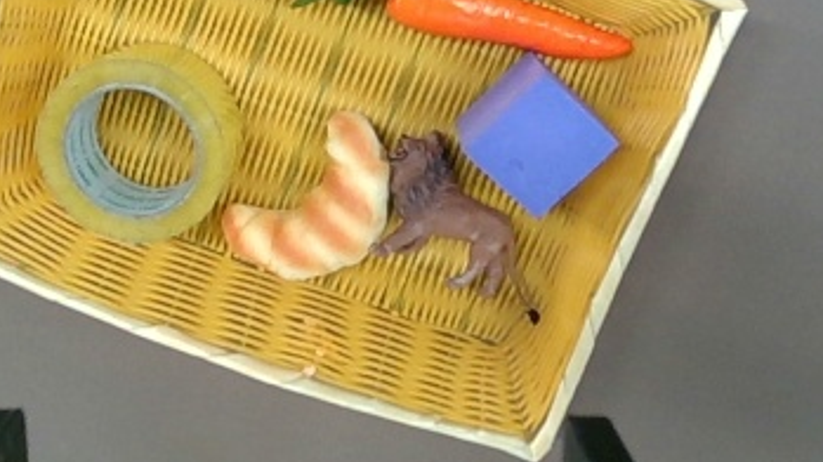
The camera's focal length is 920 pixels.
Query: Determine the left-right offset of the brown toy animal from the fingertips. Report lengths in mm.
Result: 53 millimeters to the right
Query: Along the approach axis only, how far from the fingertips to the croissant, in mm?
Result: 381 millimeters
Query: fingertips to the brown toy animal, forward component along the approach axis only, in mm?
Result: 377 millimeters
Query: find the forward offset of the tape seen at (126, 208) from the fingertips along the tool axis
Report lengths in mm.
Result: 381 millimeters
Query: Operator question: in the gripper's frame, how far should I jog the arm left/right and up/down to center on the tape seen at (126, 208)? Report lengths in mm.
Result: 128 millimeters to the left, 47 millimeters down
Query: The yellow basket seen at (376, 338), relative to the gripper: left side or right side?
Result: right
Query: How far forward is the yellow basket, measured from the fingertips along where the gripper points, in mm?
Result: 395 millimeters
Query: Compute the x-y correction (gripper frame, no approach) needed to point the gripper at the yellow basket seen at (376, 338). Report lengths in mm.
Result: 22 millimeters to the right, 133 millimeters down
